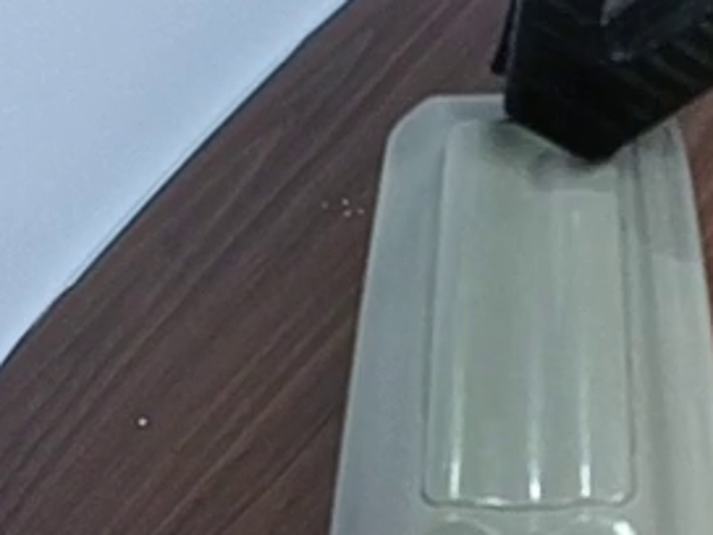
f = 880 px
How far back from the lens is pixel x=672, y=245? Tell me briefly. Answer: 11.1 cm.
How far back from the lens is pixel x=491, y=494? Tell me briefly. Answer: 9.3 cm.
How far back from the lens is pixel x=142, y=394? Tell me briefly. Answer: 42.1 cm.
How far back from the lens is pixel x=643, y=145? Tell me briefly. Answer: 12.1 cm.
How far back from the lens is pixel x=575, y=392? Tell me briefly. Answer: 9.8 cm.
